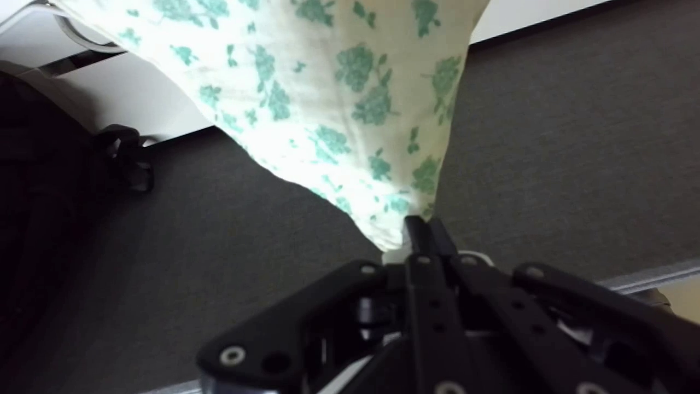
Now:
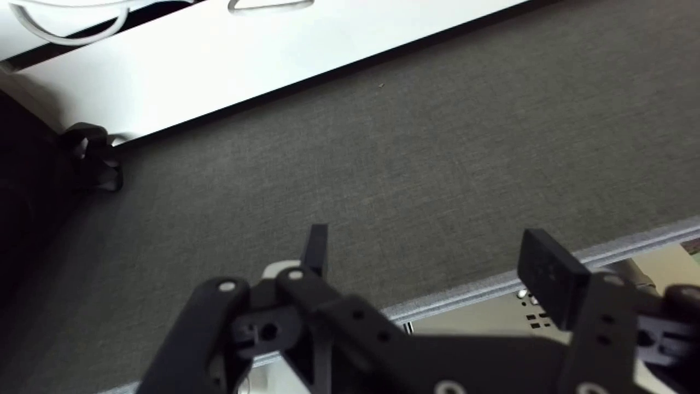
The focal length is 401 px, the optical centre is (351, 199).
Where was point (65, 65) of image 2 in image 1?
[102, 71]
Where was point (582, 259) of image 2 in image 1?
[609, 288]
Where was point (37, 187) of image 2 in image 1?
[76, 190]
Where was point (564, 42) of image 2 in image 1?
[594, 61]
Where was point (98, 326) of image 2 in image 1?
[136, 328]
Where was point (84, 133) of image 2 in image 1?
[117, 134]
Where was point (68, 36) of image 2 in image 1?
[105, 44]
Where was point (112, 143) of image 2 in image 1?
[143, 144]
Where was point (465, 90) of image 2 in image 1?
[493, 107]
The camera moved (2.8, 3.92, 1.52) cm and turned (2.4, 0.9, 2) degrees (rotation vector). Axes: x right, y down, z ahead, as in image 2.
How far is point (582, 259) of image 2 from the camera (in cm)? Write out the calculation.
Match in image 1: (609, 288)
Lens distortion: small
Without the rotation = (609, 288) rotated by (-2.4, -0.9, -2) degrees = (606, 296)
Shift in y = 296 - 259 = 37 px
Pixels from centre = 296 - 199 = 97 px
Depth = (focal length · move down - pixels from centre · move ahead) / shift = (401 · 3.92 - 97 · 1.52) / 37 = (1571.92 - 147.44) / 37 = 1424.48 / 37 = 38.5 cm
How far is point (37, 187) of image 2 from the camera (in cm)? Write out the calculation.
Match in image 1: (76, 190)
Lens distortion: small
Without the rotation = (76, 190) rotated by (-2.4, -0.9, -2) degrees = (67, 217)
Shift in x = 67 - 37 = 30 px
Pixels from centre = 67 - 351 = -284 px
Depth = (focal length · move right - pixels from centre · move ahead) / shift = (401 · 2.8 - (-284) · 1.52) / 30 = (1122.8 - (-431.68)) / 30 = 1554.48 / 30 = 51.8 cm
